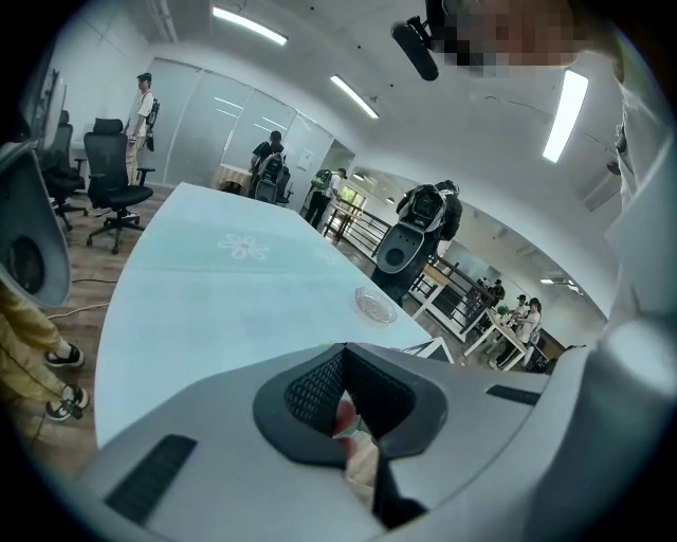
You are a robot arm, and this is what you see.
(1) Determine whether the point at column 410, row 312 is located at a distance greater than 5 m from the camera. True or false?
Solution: False
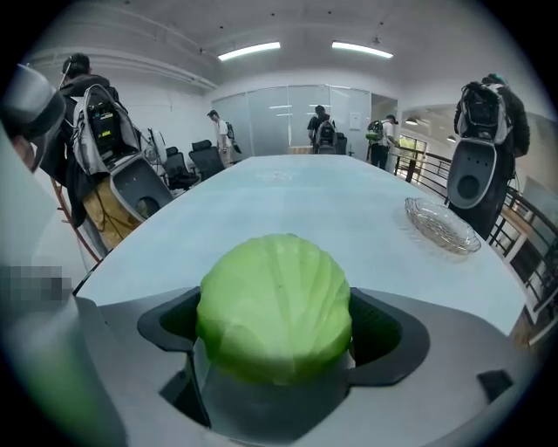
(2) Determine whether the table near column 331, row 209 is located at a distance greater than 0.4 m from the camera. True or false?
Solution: False
